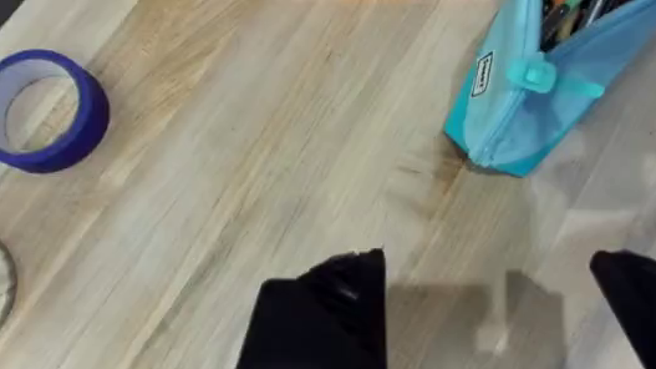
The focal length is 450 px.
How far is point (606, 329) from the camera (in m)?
0.341
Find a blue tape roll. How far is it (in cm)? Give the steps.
Pixel: (30, 66)
Endpoints: (51, 51), (51, 171)
Apparent size = 171 − 51 = 120 px
True size ≈ 9.6 cm
Distance = focal length × true size / apparent size = 450 × 9.6 / 120 = 36.0 cm
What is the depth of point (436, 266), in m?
0.351
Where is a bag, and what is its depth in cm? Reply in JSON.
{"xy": [530, 91], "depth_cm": 28.6}
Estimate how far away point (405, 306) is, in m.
0.346
